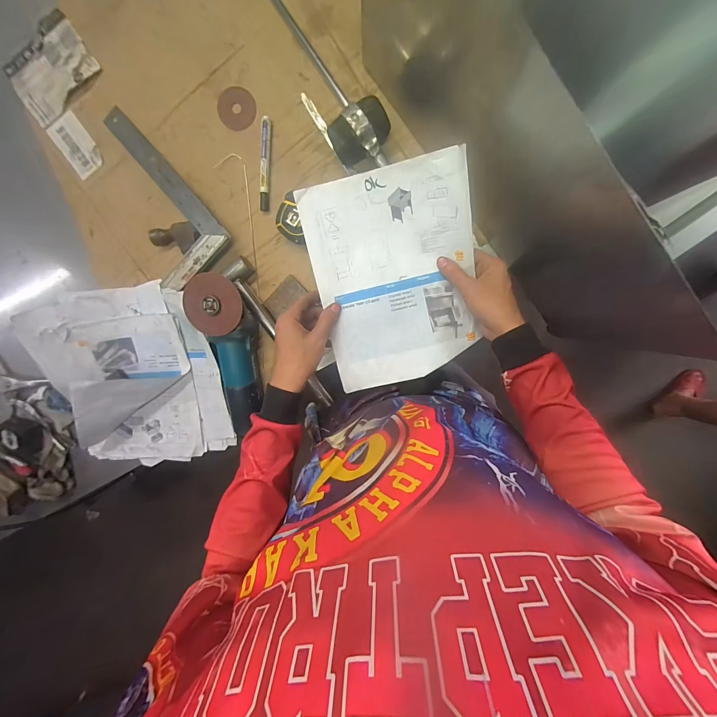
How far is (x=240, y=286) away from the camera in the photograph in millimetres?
539

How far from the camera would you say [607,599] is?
145 mm

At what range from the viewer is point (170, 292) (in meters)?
0.520

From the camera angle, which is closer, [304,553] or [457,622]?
[457,622]

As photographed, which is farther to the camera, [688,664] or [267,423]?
[267,423]

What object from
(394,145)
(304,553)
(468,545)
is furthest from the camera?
(394,145)

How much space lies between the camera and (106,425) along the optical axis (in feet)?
1.900

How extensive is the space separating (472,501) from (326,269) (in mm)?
328

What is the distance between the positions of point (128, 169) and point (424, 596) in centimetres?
72.9

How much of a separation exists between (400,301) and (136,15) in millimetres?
627

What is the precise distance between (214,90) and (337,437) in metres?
0.592

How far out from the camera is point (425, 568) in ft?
0.550

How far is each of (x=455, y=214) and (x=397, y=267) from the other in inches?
3.78

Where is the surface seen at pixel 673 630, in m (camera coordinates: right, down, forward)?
(0.138, 0.120, 0.135)

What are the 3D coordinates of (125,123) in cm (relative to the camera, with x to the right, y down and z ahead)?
(-39.7, -40.1, 52.5)

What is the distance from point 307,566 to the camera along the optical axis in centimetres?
18.7

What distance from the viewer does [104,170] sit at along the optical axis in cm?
54.0

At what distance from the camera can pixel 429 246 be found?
1.368 ft

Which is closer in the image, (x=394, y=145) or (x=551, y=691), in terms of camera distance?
(x=551, y=691)

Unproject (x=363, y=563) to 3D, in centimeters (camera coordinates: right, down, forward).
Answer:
(0.3, 11.8, 17.7)

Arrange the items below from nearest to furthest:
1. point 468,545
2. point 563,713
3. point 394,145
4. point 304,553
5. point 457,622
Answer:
1. point 563,713
2. point 457,622
3. point 468,545
4. point 304,553
5. point 394,145

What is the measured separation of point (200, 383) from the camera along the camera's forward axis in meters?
0.582

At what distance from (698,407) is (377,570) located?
1658 millimetres
